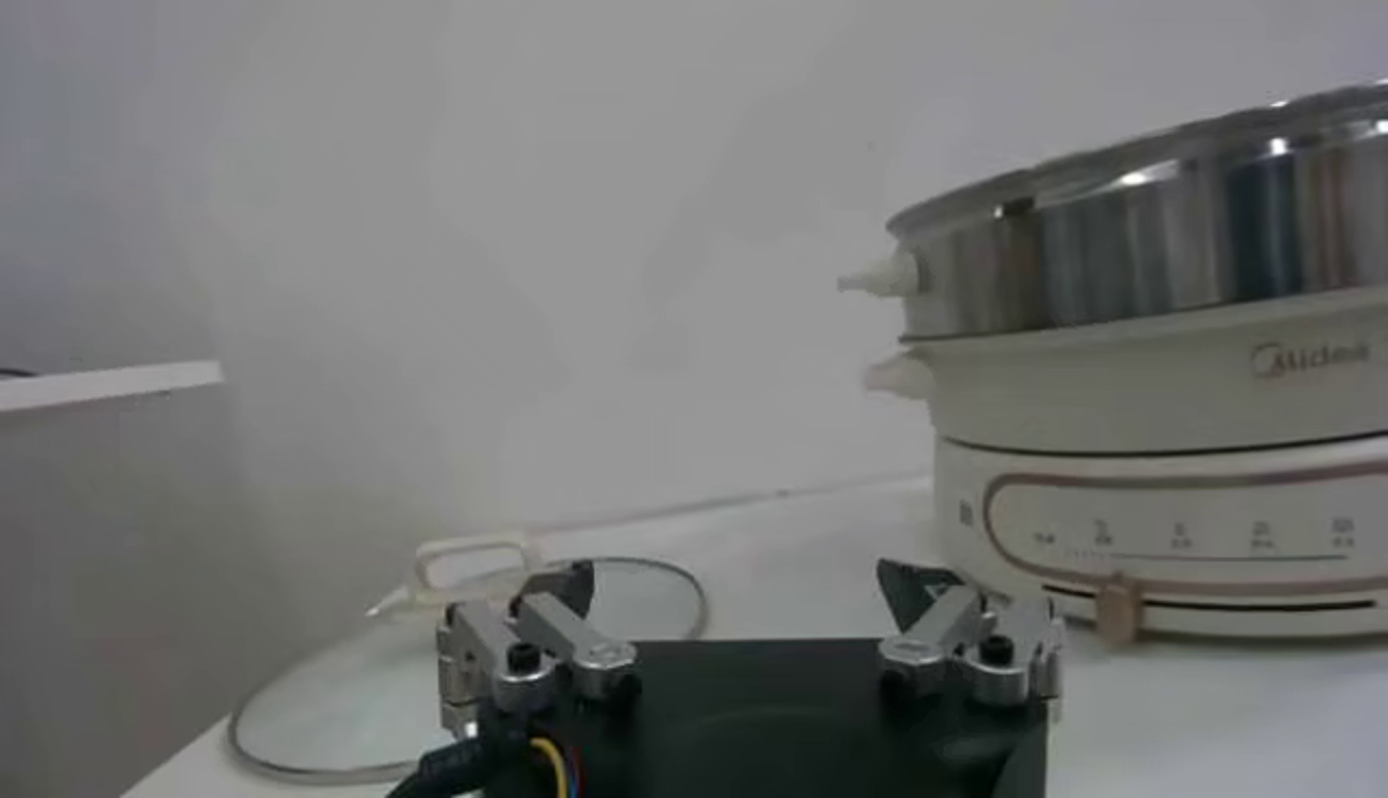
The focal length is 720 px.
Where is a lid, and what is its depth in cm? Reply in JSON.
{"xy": [391, 675], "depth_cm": 44.0}
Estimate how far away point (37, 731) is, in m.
0.806
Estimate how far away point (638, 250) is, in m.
0.706
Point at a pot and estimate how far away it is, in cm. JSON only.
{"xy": [1172, 478], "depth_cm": 29.5}
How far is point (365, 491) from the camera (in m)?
0.752
